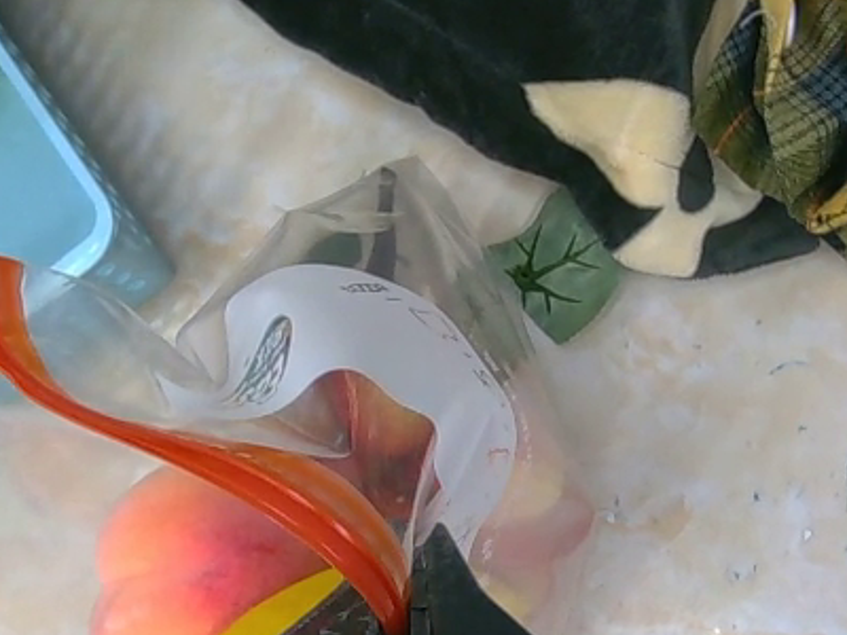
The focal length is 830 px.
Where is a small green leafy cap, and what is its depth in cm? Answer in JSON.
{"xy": [555, 265], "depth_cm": 36.9}
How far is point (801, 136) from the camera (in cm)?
22.1
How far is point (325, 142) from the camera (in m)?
0.391
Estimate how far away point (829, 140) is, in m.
0.224
